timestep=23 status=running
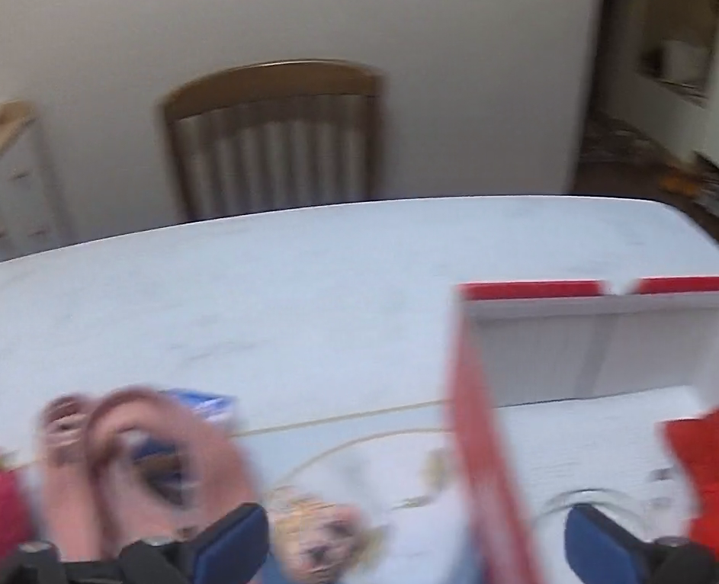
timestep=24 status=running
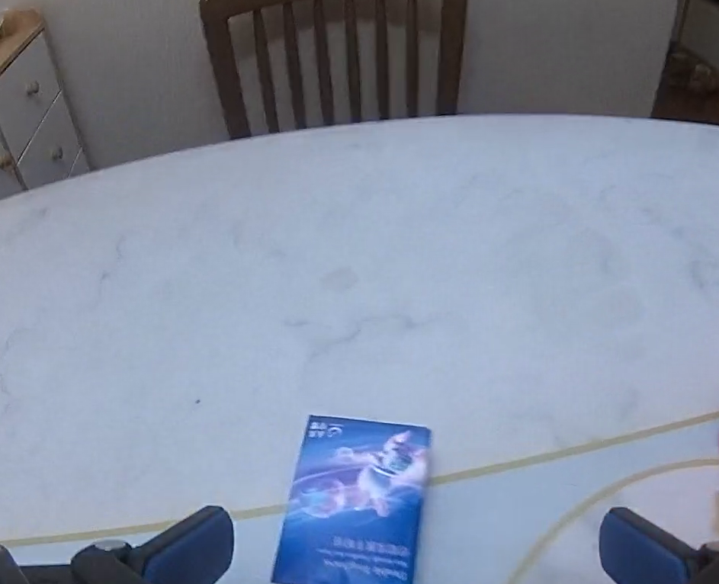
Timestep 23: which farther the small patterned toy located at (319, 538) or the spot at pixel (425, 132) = The spot at pixel (425, 132)
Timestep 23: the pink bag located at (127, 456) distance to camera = 30.1 cm
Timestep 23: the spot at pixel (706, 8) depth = 211.9 cm
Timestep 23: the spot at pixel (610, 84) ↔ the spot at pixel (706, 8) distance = 76.8 cm
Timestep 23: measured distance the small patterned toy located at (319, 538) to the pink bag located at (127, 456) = 12.3 cm
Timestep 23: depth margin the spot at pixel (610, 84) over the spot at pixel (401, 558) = 252.2 cm
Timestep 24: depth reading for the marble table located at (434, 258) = 32.1 cm
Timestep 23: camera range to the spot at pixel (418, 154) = 126.8 cm
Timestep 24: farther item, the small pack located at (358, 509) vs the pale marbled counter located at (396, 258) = The pale marbled counter
